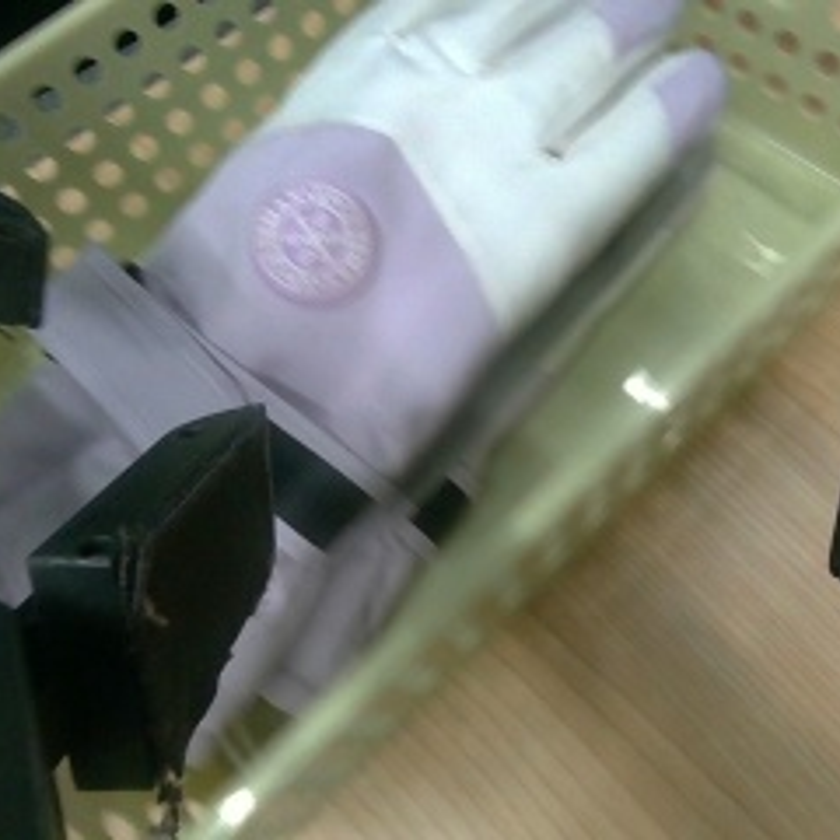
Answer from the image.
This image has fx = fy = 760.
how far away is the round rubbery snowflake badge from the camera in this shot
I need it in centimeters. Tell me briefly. Approximately 18.2 centimeters.
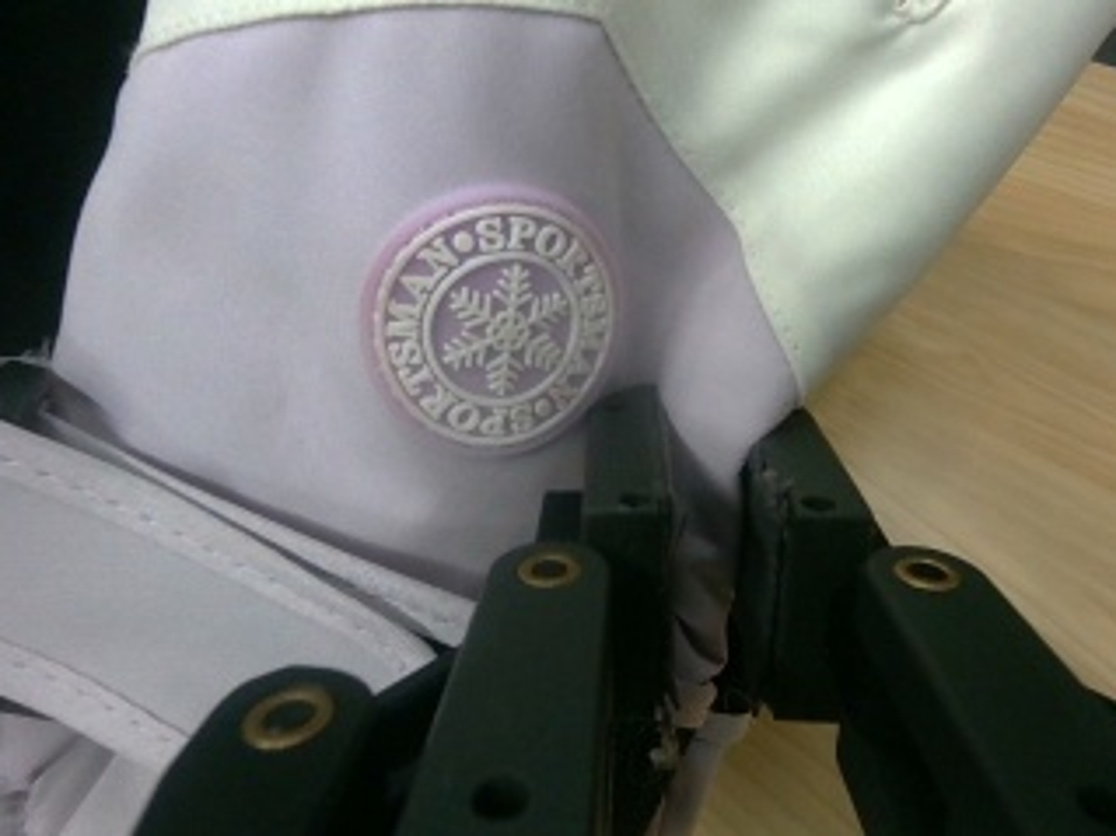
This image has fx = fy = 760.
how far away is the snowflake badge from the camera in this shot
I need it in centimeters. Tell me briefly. Approximately 8.9 centimeters.
